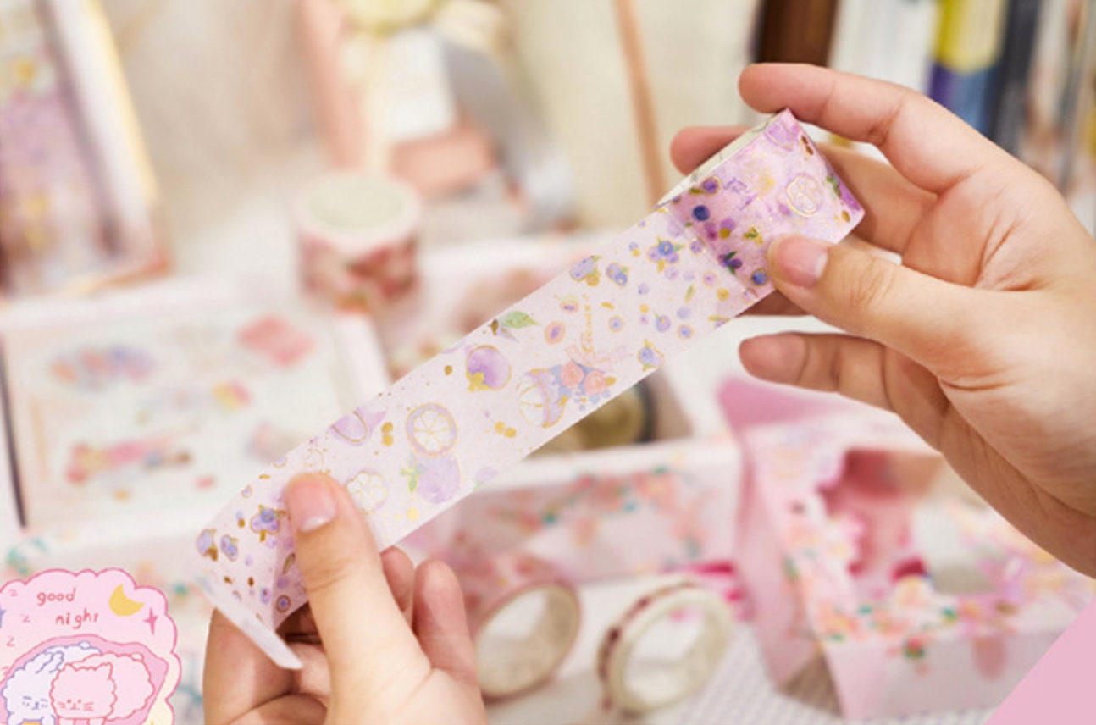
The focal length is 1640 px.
Q1. Report the depth value at the spot at x=91, y=532. Use a full sentence.
A1. The image puts the spot at x=91, y=532 at a depth of 44.5 cm.

Q2. What's the distance from my viewpoint to the pink patterned tape roll seen at x=537, y=368? Use a full sentence.
A2. Measured from the camera, the pink patterned tape roll seen at x=537, y=368 is 39.3 cm away.

Q3. How far away does the spot at x=709, y=507 sit from the point where this was shot? Use a full sentence.
A3. From the lens, the spot at x=709, y=507 is about 49.2 cm away.

Q4. distance from camera to the spot at x=718, y=357? Use a full sentence.
A4. Measured from the camera, the spot at x=718, y=357 is 52.6 cm away.

Q5. Can you estimate how far the spot at x=709, y=507 is from the spot at x=91, y=532? Use a full sentence.
A5. The actual distance between the spot at x=91, y=532 and the spot at x=709, y=507 is close to 17.8 cm.

Q6. Depth of the spot at x=756, y=216 from the viewer? Use a full sentence.
A6. The spot at x=756, y=216 appears at a camera distance of 39.6 cm.

Q7. Judging from the image, how far is the pink patterned tape roll seen at x=537, y=368 from the spot at x=718, y=357? Use a full sentence.
A7. The segment joining the pink patterned tape roll seen at x=537, y=368 and the spot at x=718, y=357 has a length of 14.5 cm.

